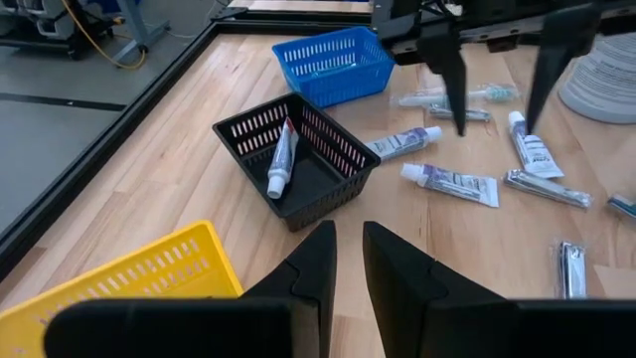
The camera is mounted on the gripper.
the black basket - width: 114 millimetres
